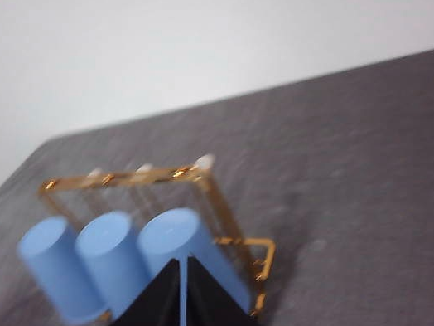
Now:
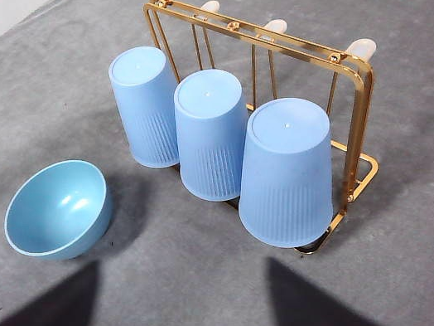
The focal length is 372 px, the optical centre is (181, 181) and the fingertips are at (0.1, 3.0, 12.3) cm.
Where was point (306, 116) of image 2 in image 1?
[181, 218]
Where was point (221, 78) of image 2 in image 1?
[111, 217]
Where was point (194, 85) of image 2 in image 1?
[91, 231]
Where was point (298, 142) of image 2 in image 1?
[180, 237]
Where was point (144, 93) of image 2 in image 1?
[54, 254]
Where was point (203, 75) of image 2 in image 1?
[97, 221]
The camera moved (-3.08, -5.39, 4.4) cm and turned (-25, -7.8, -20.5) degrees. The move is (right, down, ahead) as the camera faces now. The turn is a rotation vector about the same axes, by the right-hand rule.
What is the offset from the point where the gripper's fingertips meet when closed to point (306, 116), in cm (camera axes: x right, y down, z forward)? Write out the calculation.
Match in image 1: (181, 218)
Lens distortion: small
With the camera's turn undone = (181, 218) rotated by (25, 7.8, 20.5) degrees = (250, 61)
Disparity in x = 250 - 306 = -56 px
Pixels from centre = 250 - 181 = 69 px
Depth = (focal length * move right - pixels from centre * move ahead) / disparity = (372 * (-3.08) - 69 * 4.4) / (-56) = (-1145.76 - 303.6) / (-56) = -1449.36 / (-56) = 25.9 cm
Right of the camera = (x - centre x) * depth / focal length = (306 - 181) * 25.9 / 372 = 8.7 cm
Down from the camera = (y - centre y) * depth / focal length = (116 - 181) * 25.9 / 372 = -4.5 cm
From the fingertips = (right, down, depth) - fingertips = (8.7, -4.5, 25.9) - (0.1, 3.0, 12.3) = (8.6, -7.5, 13.6) cm
Would closing now pinch that exact spot? no
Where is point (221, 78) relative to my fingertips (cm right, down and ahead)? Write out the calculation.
Match in image 1: (111, 217)
Lens distortion: small
With the camera's turn undone = (111, 217) rotated by (25, 7.8, 20.5) degrees = (181, 34)
Disparity in y = 34 - 78 = -44 px
Pixels from centre = 34 - 181 = -147 px
Depth = (focal length * move down - pixels from centre * move ahead) / disparity = (372 * (-5.39) - (-147) * 4.4) / (-44) = (-2005.08 - (-646.8)) / (-44) = -1358.28 / (-44) = 30.9 cm
Right of the camera = (x - centre x) * depth / focal length = (221 - 181) * 30.9 / 372 = 3.3 cm
Down from the camera = (y - centre y) * depth / focal length = (78 - 181) * 30.9 / 372 = -8.6 cm
From the fingertips = (right, down, depth) - fingertips = (3.3, -8.6, 30.9) - (0.1, 3.0, 12.3) = (3.2, -11.6, 18.6) cm
Would closing now pinch that exact spot? no
